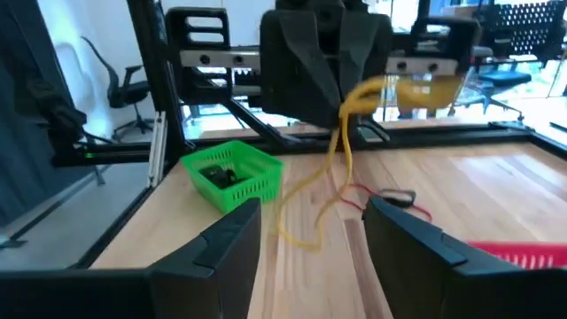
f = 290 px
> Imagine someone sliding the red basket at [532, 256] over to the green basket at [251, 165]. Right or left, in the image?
Left.
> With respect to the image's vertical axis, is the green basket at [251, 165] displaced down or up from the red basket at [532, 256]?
Up.
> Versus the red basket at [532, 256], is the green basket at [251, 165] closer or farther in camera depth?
Farther.
